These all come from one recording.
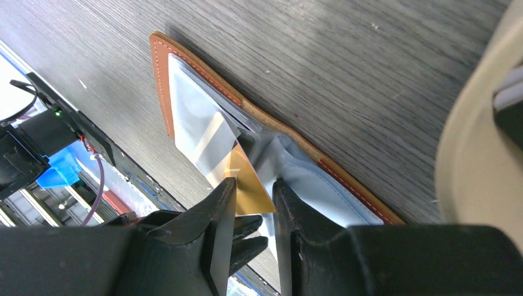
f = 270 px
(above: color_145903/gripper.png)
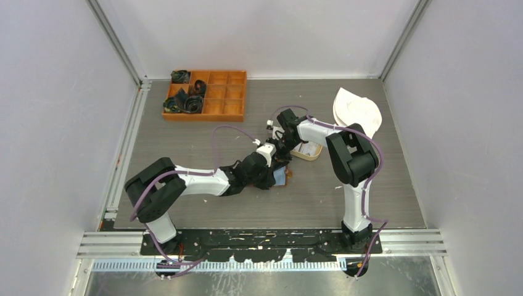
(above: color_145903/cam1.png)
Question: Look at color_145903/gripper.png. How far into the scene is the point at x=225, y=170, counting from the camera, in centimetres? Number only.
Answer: 16.1

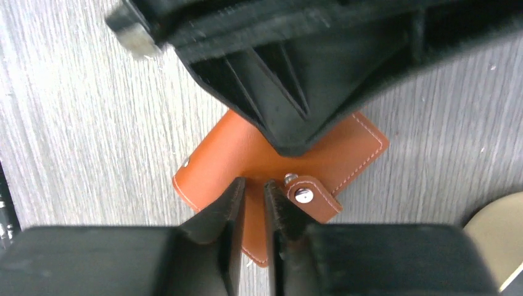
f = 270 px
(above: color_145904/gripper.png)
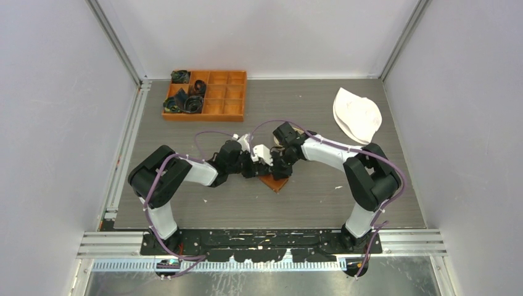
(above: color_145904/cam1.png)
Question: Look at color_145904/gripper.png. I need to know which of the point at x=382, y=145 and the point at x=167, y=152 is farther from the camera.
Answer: point at x=167, y=152

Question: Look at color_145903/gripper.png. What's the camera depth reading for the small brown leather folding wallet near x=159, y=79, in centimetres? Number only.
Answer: 15.1

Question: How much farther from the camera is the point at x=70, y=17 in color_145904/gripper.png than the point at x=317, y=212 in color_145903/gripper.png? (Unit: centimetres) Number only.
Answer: 5.7

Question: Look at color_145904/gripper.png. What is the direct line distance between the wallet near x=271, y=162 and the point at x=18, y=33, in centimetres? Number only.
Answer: 16.7

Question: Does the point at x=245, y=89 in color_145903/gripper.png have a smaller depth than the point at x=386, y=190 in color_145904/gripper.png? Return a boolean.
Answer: True

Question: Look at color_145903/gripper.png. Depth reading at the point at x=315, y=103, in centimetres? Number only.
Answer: 10.3

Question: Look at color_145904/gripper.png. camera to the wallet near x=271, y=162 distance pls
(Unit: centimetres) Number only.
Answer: 14.7

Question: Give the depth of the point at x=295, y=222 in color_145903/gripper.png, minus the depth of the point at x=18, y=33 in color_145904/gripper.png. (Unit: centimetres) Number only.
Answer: -7.3

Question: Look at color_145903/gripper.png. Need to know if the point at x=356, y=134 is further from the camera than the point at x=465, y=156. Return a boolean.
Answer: True

